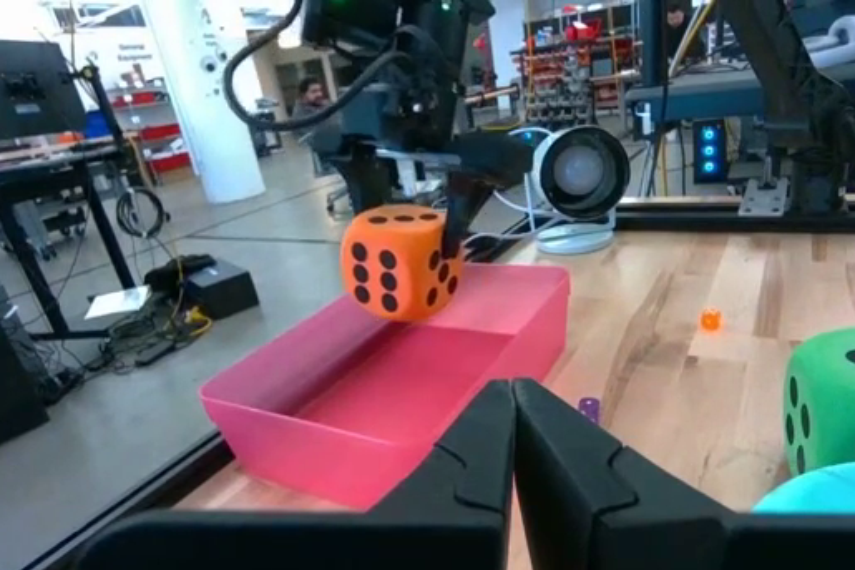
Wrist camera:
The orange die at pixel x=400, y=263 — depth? 39.5 centimeters.
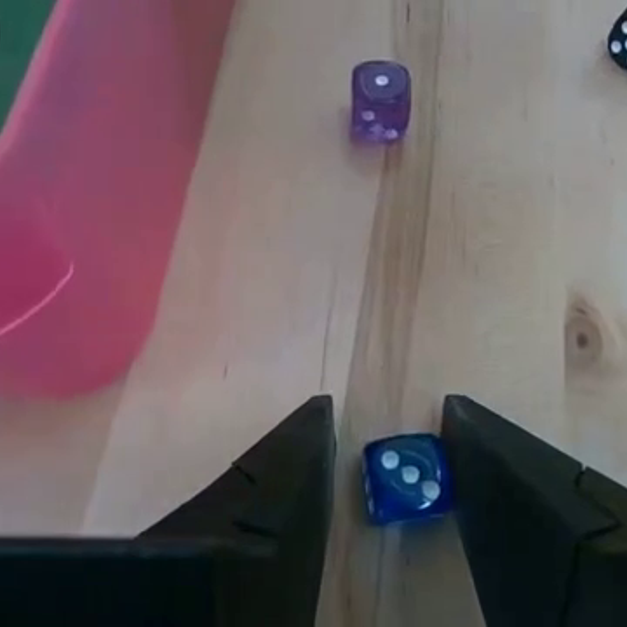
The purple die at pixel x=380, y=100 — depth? 12.5 centimeters.
